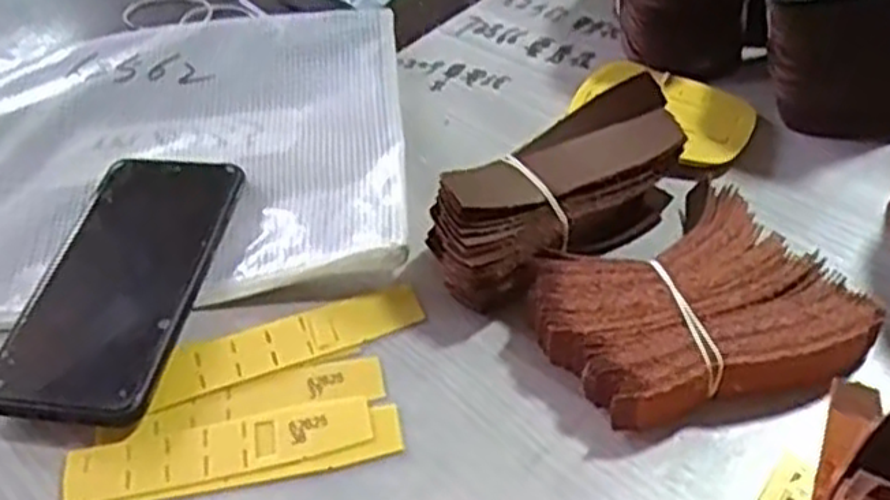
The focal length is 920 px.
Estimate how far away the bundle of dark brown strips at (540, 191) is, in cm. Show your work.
Edges: (435, 260), (684, 133)
Actual size ≈ 13.3 cm
Size in pixels = sqrt((684 - 435)^2 + (260 - 133)^2) = 280 px
Depth = focal length * actual size / size in pixels = 920 * 13.3 / 280 = 43.7 cm
